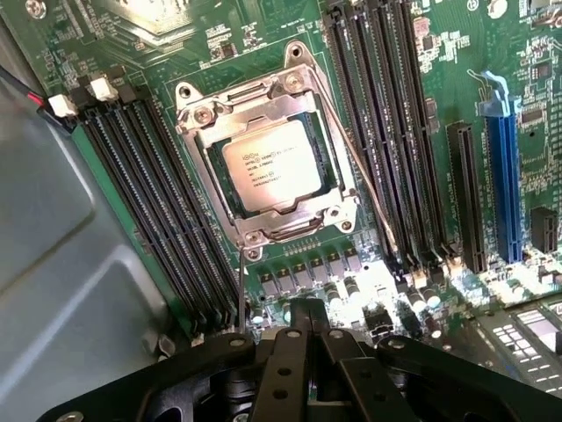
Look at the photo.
| which nearer point (368, 224) vs point (244, 360) | point (244, 360) |
| which nearer point (484, 250) vs point (157, 62) | point (157, 62) |
| true distance point (338, 141) to point (484, 250) (millimeters) | 106 |
| the cpu near (271, 166) range from camera (millimeters) | 173 |
